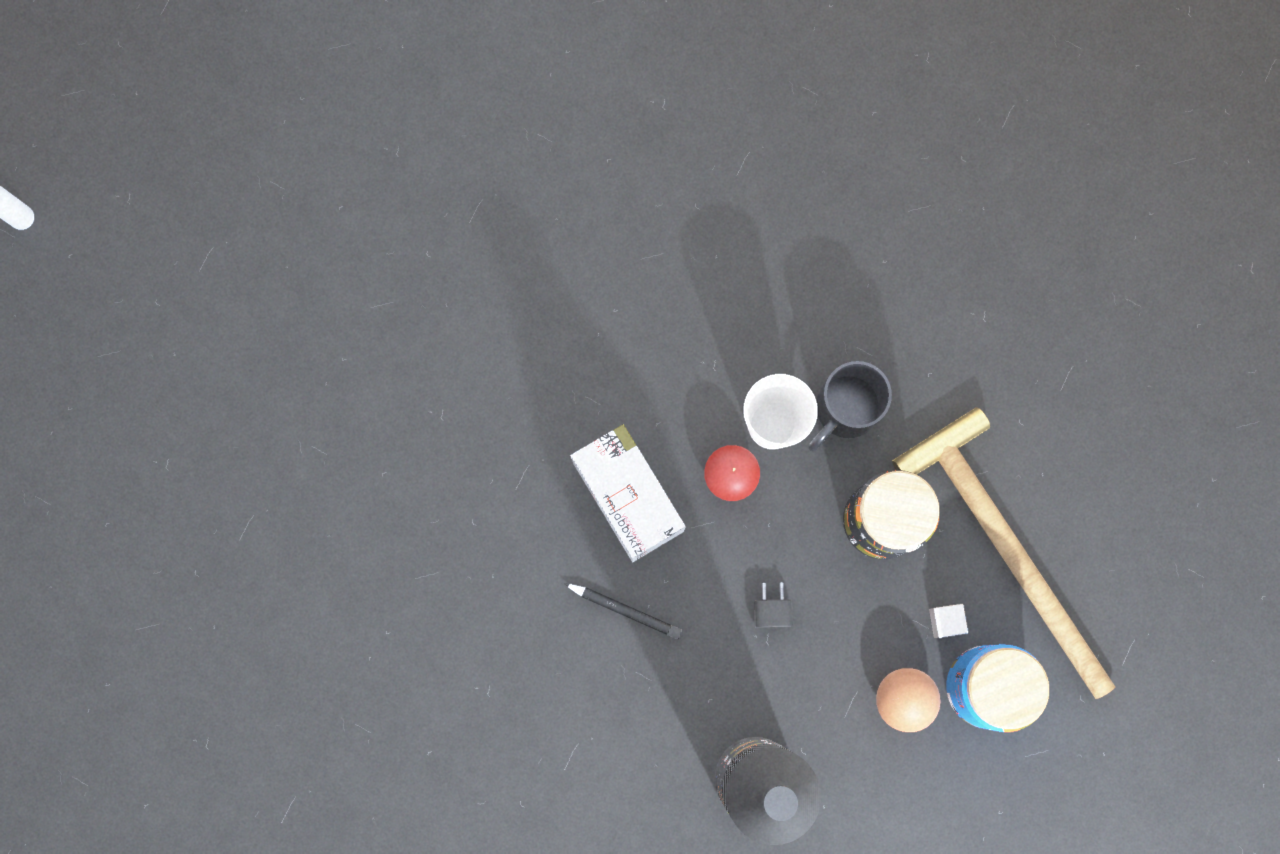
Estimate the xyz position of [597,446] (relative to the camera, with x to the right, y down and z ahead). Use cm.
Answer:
(-4.5, 2.1, 172.5)

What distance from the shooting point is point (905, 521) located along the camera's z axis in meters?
1.652

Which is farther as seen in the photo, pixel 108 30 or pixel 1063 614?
pixel 108 30

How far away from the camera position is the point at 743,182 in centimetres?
183.9

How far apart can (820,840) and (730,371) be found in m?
0.514

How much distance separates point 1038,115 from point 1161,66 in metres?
0.153

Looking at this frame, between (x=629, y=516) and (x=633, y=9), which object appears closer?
(x=629, y=516)

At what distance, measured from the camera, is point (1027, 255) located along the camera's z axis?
1827mm

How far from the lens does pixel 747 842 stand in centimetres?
173.5

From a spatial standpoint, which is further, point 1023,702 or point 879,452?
point 879,452

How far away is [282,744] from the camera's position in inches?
68.86

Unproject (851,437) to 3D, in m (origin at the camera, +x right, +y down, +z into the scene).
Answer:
(0.232, 0.012, 1.792)

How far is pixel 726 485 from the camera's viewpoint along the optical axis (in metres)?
1.738

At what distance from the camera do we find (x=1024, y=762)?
1747 mm

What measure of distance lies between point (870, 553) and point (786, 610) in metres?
0.108

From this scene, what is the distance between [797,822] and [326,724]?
0.552 metres

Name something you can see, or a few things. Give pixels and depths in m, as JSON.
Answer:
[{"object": "mug", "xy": [851, 401], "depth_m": 1.799}, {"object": "bottle", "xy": [767, 790], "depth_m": 1.450}]

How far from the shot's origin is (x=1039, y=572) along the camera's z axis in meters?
1.757
